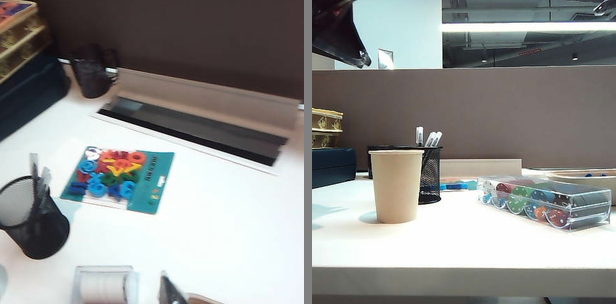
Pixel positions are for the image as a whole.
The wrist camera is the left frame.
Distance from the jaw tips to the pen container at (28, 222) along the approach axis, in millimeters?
The pen container at (28, 222) lies ahead of the gripper tips, along the gripper axis, by 245 millimeters.

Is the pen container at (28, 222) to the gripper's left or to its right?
Relative to the gripper, the pen container at (28, 222) is on the left.

